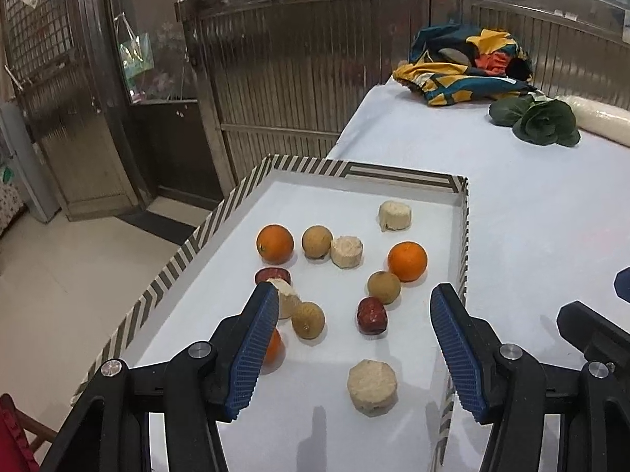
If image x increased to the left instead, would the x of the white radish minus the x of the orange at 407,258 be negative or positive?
negative
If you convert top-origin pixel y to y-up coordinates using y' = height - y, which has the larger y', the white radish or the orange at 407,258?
the white radish
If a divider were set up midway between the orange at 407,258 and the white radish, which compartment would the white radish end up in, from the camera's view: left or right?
right
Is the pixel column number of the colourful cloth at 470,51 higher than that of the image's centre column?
yes
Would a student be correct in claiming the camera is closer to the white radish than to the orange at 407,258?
no
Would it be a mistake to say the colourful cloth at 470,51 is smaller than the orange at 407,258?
yes
